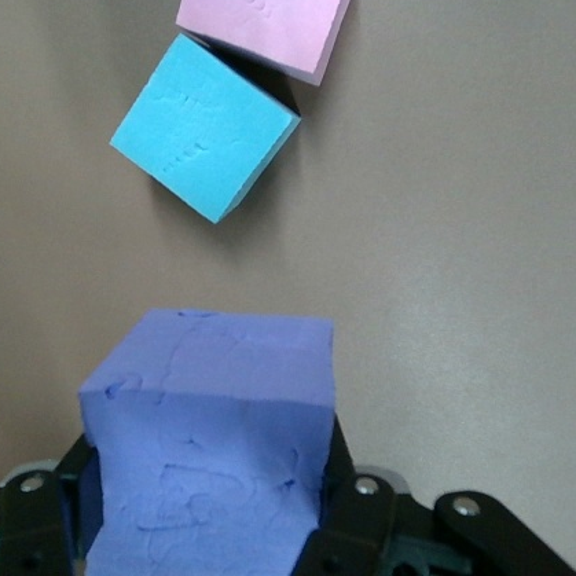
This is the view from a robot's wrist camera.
Which one's nearer, the light blue block at 202,124 or the purple block at 211,439?
purple block

What's the minimum gripper opening that fits around the light blue block at 202,124, in centimeters? Round it. Number only.
6

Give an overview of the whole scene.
The view looks down on a smooth greyish-beige surface with a bright blue block and a partly cropped pink block near the top. At the bottom, a larger-looking periwinkle block with a creased, dented surface sits between the black jaws of a gripper. Much of the surface on the right is empty.

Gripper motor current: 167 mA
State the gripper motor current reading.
The gripper motor current is 167 mA.

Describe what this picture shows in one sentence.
A black gripper holds a periwinkle-blue foam-like block above a plain greyish-beige surface, with a bright blue block and a pink block farther ahead.

The light blue block at 202,124 from the purple block at 211,439, distance, in centimeters? Round it. Number only.
15

